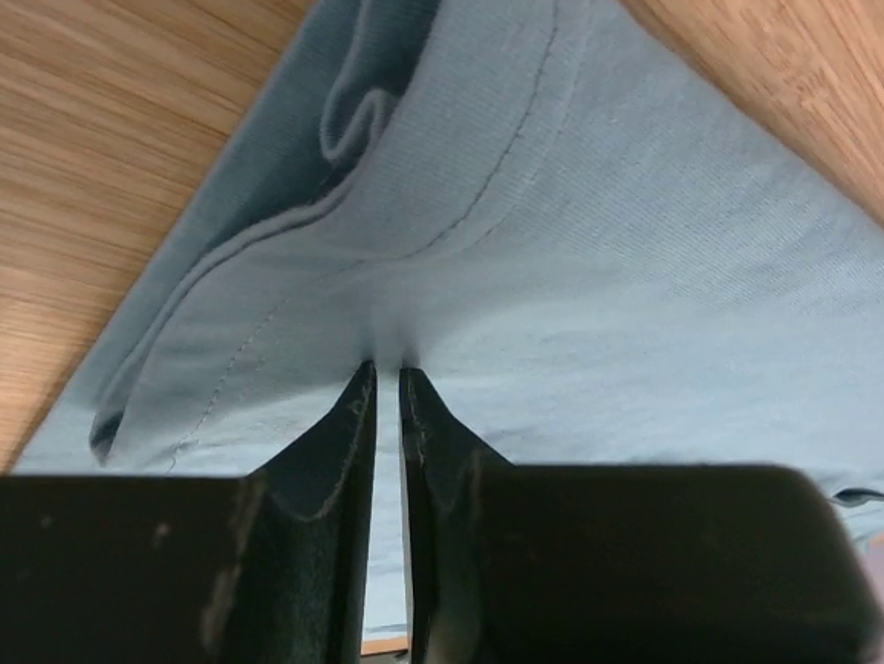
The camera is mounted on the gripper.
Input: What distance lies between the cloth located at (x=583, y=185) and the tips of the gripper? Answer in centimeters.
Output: Roughly 7.0cm
